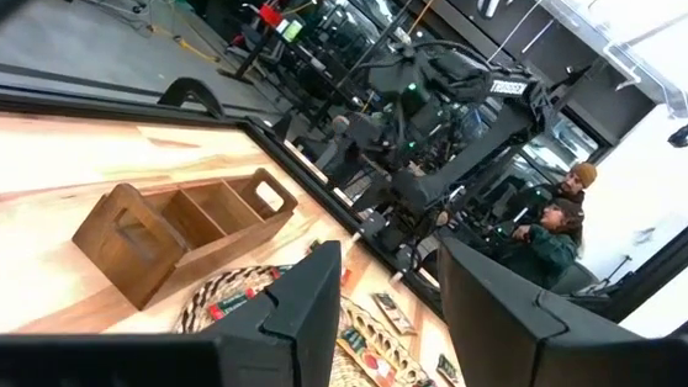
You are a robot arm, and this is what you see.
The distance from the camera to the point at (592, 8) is 373.8cm.
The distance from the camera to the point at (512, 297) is 7.0cm.
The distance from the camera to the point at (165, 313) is 32.3cm.
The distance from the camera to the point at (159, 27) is 401.2cm.
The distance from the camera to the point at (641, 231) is 379.8cm.
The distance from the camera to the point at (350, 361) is 43.0cm.
